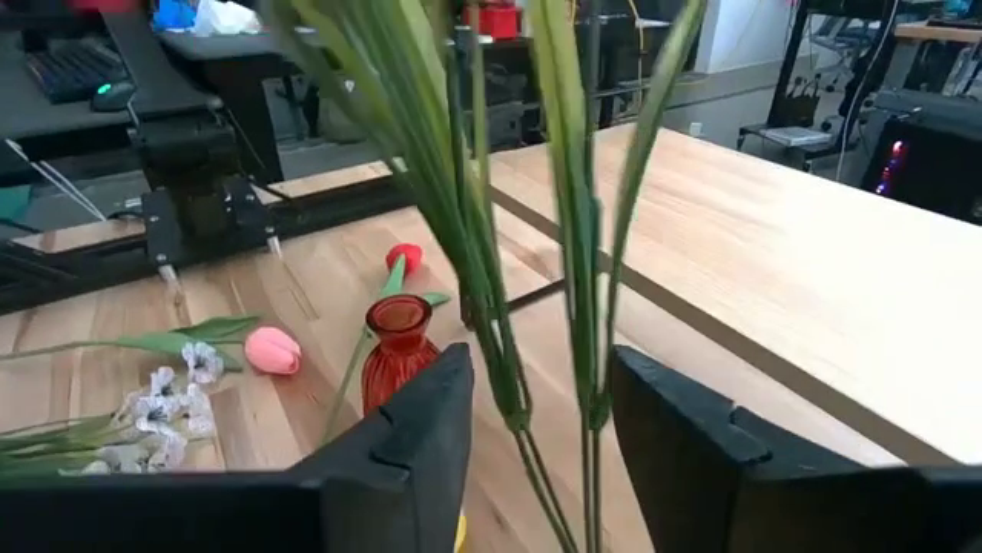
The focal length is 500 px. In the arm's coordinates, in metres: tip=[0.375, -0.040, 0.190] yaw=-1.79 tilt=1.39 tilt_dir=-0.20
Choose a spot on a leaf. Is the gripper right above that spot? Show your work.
Leaf: pixel (223, 327)
Where the gripper would land: below the image
Error right in the image ≈ -0.272 m
Error up in the image ≈ 0.271 m
Image right, in the arm's axes = (cos(yaw), sin(yaw)) = (cos(-1.79), sin(-1.79)) = (-0.217, -0.976)
Image up, in the arm's axes = (-sin(yaw), cos(yaw)) = (0.976, -0.217)
Move = error right * image right + error up * image up = -0.272 * (-0.217, -0.976) + 0.271 * (0.976, -0.217) = (0.324, 0.207) m
New position = tip + move = (0.375, -0.040) + (0.324, 0.207) = (0.699, 0.167) m
Length of the move = sqrt(0.324^2 + 0.207^2) = 0.384 m
Lined up (within 0.02 m)? 0.384 >= 0.02, so no
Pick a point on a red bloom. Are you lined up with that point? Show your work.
Red bloom: pixel (410, 251)
Where the gripper would land: below the image
Error right in the image ≈ -0.117 m
Error up in the image ≈ 0.373 m
Image right, in the arm's axes = (cos(yaw), sin(yaw)) = (cos(-1.79), sin(-1.79)) = (-0.217, -0.976)
Image up, in the arm's axes = (-sin(yaw), cos(yaw)) = (0.976, -0.217)
Move = error right * image right + error up * image up = -0.117 * (-0.217, -0.976) + 0.373 * (0.976, -0.217) = (0.389, 0.033) m
New position = tip + move = (0.375, -0.040) + (0.389, 0.033) = (0.764, -0.007) m
Length of the move = sqrt(0.389^2 + 0.033^2) = 0.390 m
Lined up (within 0.02 m)? 0.390 >= 0.02, so no
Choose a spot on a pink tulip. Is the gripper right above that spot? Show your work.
Pink tulip: pixel (270, 346)
Where the gripper would land: below the image
Error right in the image ≈ -0.201 m
Error up in the image ≈ 0.218 m
Image right, in the arm's axes = (cos(yaw), sin(yaw)) = (cos(-1.79), sin(-1.79)) = (-0.217, -0.976)
Image up, in the arm's axes = (-sin(yaw), cos(yaw)) = (0.976, -0.217)
Move = error right * image right + error up * image up = -0.201 * (-0.217, -0.976) + 0.218 * (0.976, -0.217) = (0.256, 0.149) m
New position = tip + move = (0.375, -0.040) + (0.256, 0.149) = (0.631, 0.109) m
Length of the move = sqrt(0.256^2 + 0.149^2) = 0.296 m
Lined up (within 0.02 m)? 0.296 >= 0.02, so no
